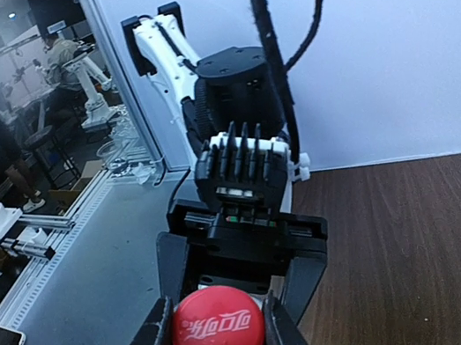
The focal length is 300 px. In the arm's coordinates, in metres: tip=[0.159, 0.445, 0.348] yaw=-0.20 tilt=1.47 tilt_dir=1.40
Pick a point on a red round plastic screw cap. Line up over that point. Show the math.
Red round plastic screw cap: at (218, 326)
Going straight down, the gripper lands at: (217, 314)
Offset right in the image ≈ 0.003 m
Offset up in the image ≈ -0.010 m
Image right, in the arm's axes = (cos(yaw), sin(yaw)) = (cos(-0.20), sin(-0.20)) = (0.980, -0.199)
Image up, in the arm's axes = (-sin(yaw), cos(yaw)) = (0.199, 0.980)
Move = offset right × image right + offset up × image up = 0.003 × (0.980, -0.199) + (-0.010) × (0.199, 0.980) = (0.001, -0.010) m
Target = tip + move = (0.159, 0.445) + (0.001, -0.010) = (0.160, 0.435) m
Length of the move = √(0.001² + (-0.010)²) = 0.010 m
Lined up before moving (within 0.02 m)? 0.010 < 0.02, so yes
